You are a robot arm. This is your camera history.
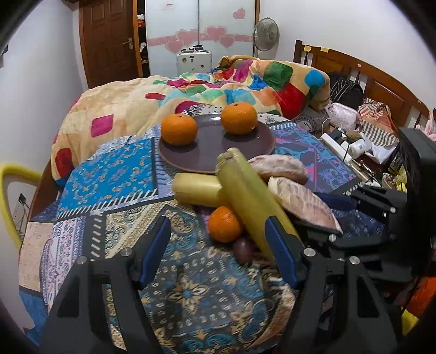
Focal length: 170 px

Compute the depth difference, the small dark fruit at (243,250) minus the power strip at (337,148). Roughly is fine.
Approximately -42 cm
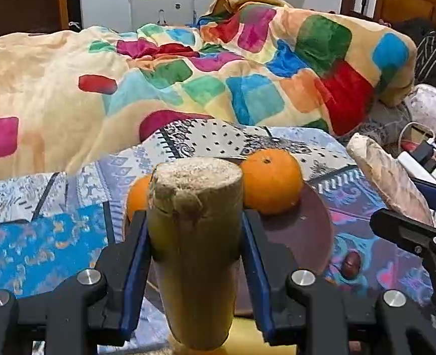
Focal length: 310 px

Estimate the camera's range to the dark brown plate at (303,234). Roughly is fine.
Approximately 29 cm
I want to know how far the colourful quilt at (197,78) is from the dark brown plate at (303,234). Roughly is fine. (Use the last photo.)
Approximately 45 cm
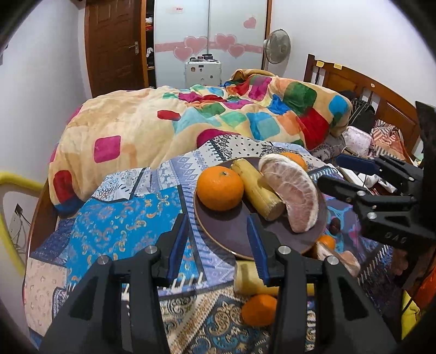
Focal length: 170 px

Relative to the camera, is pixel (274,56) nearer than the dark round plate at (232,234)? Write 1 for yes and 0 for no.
0
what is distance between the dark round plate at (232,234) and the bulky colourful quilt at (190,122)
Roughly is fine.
Approximately 34 cm
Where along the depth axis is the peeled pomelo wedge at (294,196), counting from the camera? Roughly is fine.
Approximately 19 cm
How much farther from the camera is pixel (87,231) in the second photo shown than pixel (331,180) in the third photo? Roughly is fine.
16 cm
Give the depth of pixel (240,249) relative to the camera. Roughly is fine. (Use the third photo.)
Approximately 17 cm
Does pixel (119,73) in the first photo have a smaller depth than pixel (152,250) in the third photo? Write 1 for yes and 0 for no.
0
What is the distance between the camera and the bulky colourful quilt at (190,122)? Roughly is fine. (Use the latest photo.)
Approximately 44 cm
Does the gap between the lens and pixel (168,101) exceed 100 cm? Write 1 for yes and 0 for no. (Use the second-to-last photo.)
0
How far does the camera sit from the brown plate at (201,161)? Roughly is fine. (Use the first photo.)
Approximately 25 cm
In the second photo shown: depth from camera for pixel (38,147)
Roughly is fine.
Approximately 45 cm
